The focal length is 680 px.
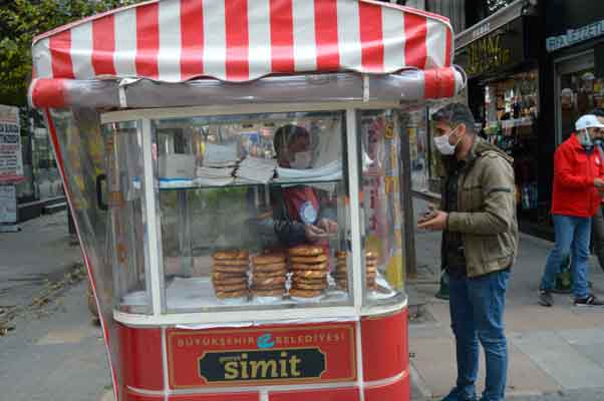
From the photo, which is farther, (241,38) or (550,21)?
(550,21)

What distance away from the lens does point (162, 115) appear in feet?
11.4

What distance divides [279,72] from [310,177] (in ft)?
2.30

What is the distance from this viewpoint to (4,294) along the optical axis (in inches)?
345

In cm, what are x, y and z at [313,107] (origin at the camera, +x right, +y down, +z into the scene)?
(6, -48, 349)

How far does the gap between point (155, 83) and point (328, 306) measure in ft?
4.74

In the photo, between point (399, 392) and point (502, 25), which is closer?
point (399, 392)

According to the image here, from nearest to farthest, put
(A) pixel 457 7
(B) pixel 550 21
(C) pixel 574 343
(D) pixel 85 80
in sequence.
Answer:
1. (D) pixel 85 80
2. (C) pixel 574 343
3. (B) pixel 550 21
4. (A) pixel 457 7

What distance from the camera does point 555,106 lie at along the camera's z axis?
1007cm

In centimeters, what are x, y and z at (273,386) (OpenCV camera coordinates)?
(-15, 99, 359)

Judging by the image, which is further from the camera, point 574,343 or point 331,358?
point 574,343

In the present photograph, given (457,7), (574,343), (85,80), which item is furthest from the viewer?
(457,7)

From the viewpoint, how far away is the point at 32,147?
62.2ft

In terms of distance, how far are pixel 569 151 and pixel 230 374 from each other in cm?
418

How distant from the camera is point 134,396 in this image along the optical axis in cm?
366

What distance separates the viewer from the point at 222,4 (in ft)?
10.8

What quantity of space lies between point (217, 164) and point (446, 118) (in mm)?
1337

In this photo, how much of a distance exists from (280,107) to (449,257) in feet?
4.66

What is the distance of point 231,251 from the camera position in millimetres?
3816

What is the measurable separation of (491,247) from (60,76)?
2.46m

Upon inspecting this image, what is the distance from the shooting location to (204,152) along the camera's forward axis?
3.75 metres

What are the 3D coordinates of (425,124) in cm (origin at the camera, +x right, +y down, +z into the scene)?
(331, -202, 1805)

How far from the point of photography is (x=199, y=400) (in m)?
3.59
